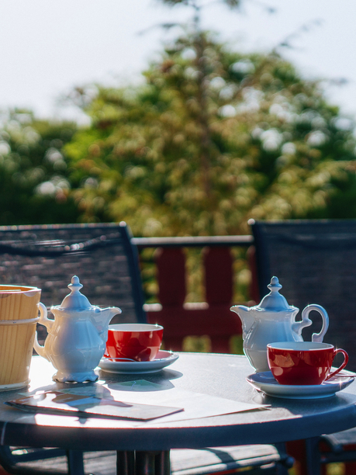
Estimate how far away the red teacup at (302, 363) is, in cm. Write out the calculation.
Edges: (267, 359), (348, 359)
Actual size ≈ 12.3 cm
Size in pixels = 348 − 267 = 81 px
Focal length ≈ 660 px
Distance from the camera = focal length × actual size ÷ size in pixels = 660 × 12.3 ÷ 81 = 100.2 cm
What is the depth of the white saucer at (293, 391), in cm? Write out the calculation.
Edges: (246, 379), (350, 383)
Actual size ≈ 15.6 cm
Size in pixels = √((350 − 246)² + (383 − 379)²) = 104 px
Distance from the camera = focal length × actual size ÷ size in pixels = 660 × 15.6 ÷ 104 = 99.0 cm
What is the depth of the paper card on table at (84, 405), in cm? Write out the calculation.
Edges: (21, 398), (172, 413)
Actual size ≈ 21.2 cm
Size in pixels = √((172 − 21)² + (413 − 398)²) = 152 px
Distance from the camera = focal length × actual size ÷ size in pixels = 660 × 21.2 ÷ 152 = 92.1 cm
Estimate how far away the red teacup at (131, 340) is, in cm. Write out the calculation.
Edges: (106, 342), (161, 342)
Actual size ≈ 10.1 cm
Size in pixels = 161 − 106 = 55 px
Distance from the camera = focal length × actual size ÷ size in pixels = 660 × 10.1 ÷ 55 = 121.2 cm
